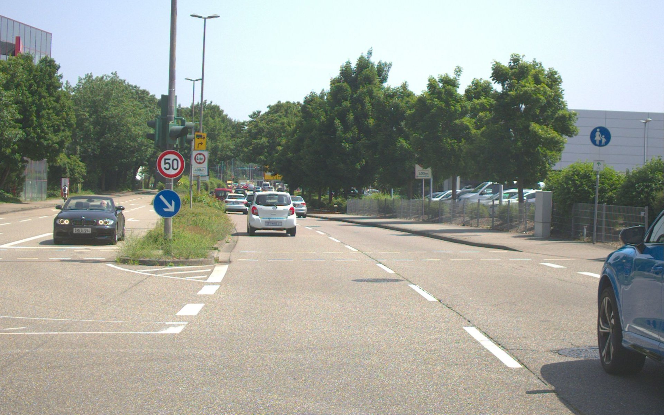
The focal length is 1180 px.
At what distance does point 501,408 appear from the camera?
8180 millimetres

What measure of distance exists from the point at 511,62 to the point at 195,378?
3583cm

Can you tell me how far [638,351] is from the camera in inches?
353

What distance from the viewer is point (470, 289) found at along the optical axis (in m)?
17.7

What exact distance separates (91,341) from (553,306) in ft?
20.5

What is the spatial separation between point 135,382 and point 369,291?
853cm

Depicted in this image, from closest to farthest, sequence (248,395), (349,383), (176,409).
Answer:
(176,409) < (248,395) < (349,383)

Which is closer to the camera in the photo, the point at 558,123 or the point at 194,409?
the point at 194,409

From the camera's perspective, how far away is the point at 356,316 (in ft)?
45.9

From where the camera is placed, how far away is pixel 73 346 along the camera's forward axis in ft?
37.2

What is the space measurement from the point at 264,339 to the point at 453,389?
10.9ft

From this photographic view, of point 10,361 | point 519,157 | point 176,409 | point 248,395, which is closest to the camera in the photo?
point 176,409

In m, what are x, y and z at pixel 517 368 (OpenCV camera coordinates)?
(1.58, 1.38, 9.97)

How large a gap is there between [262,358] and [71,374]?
179 cm

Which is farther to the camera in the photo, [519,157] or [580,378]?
[519,157]

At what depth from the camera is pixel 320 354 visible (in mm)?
10860

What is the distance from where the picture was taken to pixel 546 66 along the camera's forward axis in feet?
149

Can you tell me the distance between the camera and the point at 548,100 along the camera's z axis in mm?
42543

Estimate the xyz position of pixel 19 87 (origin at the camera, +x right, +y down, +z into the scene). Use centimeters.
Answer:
(-2056, -761, 7848)

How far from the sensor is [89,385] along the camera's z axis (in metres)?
9.10

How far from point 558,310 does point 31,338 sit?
648 centimetres

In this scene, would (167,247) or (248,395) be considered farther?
(167,247)

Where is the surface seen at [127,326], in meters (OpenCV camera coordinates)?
(-2.22, 1.34, 12.98)
